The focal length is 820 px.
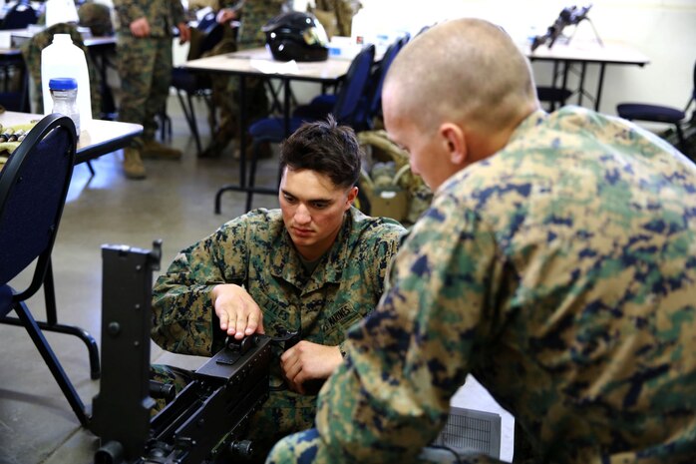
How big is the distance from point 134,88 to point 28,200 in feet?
11.2

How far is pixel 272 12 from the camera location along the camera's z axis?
216 inches

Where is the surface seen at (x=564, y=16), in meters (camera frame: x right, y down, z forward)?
(1.63, -1.62, 6.16)

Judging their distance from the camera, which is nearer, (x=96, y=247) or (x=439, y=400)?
(x=439, y=400)

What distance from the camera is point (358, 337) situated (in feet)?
3.40

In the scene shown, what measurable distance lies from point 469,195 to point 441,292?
12 centimetres

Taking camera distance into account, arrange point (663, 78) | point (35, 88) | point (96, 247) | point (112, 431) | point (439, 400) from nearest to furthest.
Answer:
1. point (439, 400)
2. point (112, 431)
3. point (96, 247)
4. point (35, 88)
5. point (663, 78)

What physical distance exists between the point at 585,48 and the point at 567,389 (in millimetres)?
5759

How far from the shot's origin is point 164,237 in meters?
4.04

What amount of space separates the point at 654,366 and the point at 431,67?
0.46m

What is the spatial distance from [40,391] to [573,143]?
2023mm

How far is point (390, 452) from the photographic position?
3.37 feet

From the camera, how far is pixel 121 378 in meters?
1.17

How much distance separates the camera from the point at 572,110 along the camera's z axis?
111 centimetres

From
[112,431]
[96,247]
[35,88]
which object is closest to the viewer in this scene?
[112,431]

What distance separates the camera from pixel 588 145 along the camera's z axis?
1044 millimetres

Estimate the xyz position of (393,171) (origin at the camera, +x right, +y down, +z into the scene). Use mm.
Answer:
(243, -325, 4387)

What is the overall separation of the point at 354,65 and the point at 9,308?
233 cm

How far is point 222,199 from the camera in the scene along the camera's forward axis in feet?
15.9

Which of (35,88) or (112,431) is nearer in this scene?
(112,431)

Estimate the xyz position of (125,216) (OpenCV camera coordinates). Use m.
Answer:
(-1.19, -0.09, 4.37)

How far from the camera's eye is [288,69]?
432cm

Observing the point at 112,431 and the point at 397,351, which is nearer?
the point at 397,351
